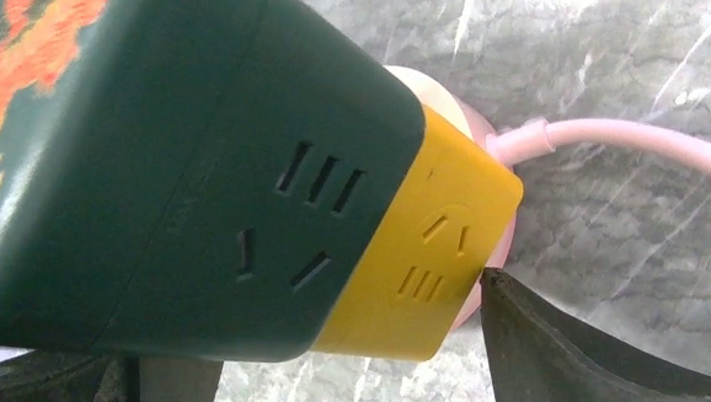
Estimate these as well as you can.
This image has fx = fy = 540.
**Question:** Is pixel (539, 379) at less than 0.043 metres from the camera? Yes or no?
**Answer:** No.

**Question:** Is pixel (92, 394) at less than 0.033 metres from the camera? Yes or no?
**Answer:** No.

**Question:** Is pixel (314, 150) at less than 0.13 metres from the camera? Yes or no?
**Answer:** Yes.

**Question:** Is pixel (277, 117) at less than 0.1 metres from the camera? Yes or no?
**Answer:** Yes.

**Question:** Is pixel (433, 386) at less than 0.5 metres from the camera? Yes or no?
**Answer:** Yes.

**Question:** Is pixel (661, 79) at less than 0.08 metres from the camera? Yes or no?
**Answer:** No.

